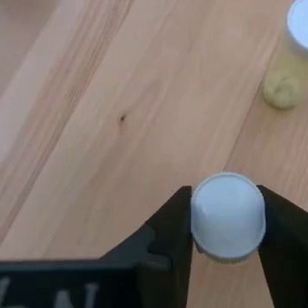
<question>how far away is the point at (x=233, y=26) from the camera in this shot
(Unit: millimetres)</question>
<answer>It's about 155 millimetres away.</answer>
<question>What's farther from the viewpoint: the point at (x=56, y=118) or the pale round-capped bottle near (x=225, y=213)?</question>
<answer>The point at (x=56, y=118), it's more distant.</answer>
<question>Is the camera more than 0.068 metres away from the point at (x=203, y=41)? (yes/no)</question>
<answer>Yes</answer>
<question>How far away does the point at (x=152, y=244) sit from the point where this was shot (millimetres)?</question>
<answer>Looks like 64 millimetres.</answer>
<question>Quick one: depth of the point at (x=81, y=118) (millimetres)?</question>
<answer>It's 162 millimetres away.</answer>
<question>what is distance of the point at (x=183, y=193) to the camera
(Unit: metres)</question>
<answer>0.100 metres.</answer>
